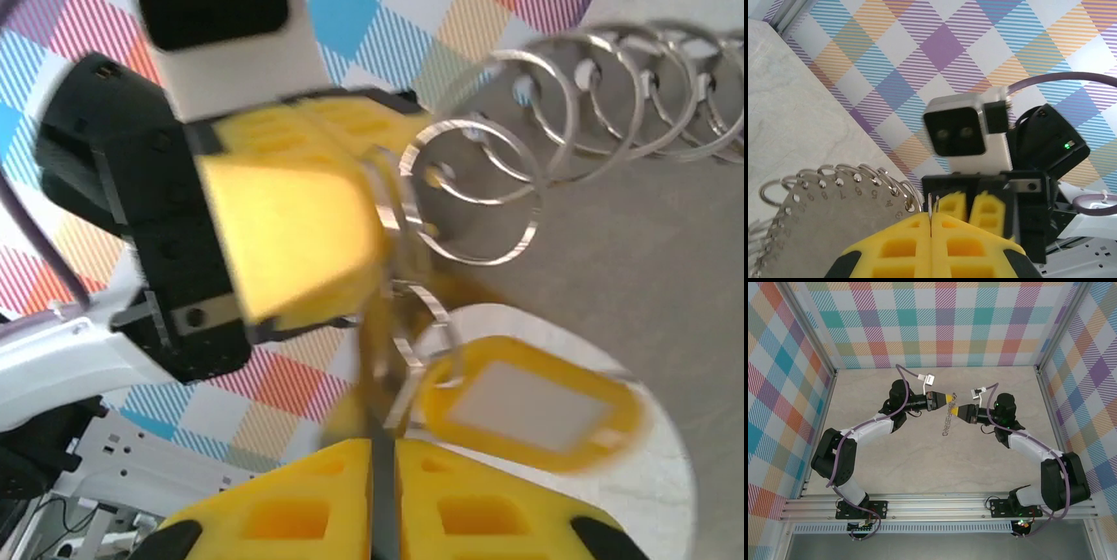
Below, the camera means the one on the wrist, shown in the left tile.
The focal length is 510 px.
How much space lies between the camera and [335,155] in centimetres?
9.1

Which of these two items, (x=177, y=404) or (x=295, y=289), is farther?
(x=177, y=404)

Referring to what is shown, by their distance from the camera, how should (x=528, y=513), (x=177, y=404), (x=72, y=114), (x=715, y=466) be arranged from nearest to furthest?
(x=528, y=513)
(x=72, y=114)
(x=715, y=466)
(x=177, y=404)

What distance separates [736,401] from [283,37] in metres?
0.31

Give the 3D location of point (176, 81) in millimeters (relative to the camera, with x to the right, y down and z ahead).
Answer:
(-55, -56, 142)

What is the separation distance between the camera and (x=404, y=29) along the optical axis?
70.6cm

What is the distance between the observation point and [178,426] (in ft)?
2.60

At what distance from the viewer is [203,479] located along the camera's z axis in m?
0.47

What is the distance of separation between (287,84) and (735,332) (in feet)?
1.01

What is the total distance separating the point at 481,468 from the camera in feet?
0.25

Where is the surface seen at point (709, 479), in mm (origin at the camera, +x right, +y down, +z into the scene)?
(194, 114, 291)

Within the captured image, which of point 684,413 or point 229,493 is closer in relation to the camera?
point 229,493

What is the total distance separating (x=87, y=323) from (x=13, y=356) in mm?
67

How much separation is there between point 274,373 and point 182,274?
675mm

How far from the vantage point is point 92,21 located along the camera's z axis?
63.8cm

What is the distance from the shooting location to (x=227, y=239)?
96 mm

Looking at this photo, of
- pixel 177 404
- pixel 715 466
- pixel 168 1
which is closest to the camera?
pixel 168 1

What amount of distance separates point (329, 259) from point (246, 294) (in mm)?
21

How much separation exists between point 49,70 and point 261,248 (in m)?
0.73

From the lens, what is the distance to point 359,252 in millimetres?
84

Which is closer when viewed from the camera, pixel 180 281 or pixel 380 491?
pixel 380 491

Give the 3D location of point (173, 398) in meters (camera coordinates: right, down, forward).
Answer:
(-0.306, 0.181, 0.784)

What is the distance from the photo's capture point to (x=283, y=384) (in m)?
0.81
